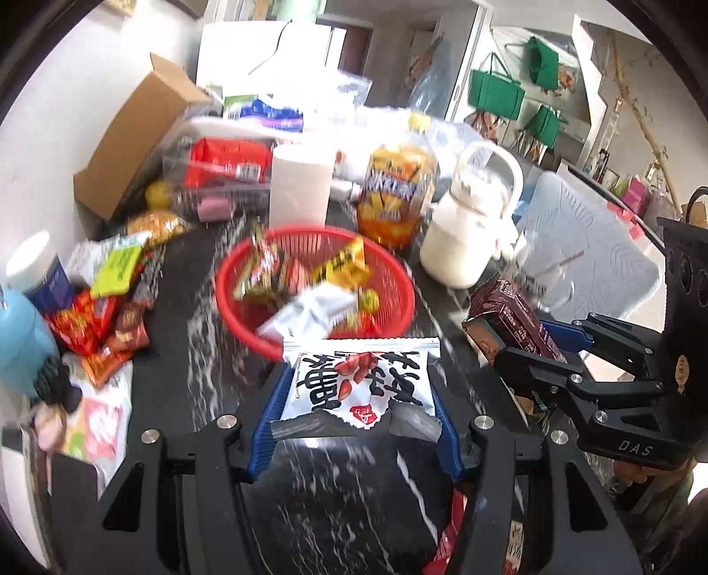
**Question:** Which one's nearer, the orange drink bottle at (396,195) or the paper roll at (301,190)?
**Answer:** the paper roll

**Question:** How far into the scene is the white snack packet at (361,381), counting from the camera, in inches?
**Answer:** 3.9in

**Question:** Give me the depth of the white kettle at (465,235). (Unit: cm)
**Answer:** 29.8cm

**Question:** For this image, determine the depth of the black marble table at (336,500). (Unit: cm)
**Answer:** 16.0cm

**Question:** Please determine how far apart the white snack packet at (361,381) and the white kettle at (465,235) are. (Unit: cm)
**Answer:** 26.0cm

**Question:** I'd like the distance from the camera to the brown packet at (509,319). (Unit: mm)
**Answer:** 130mm

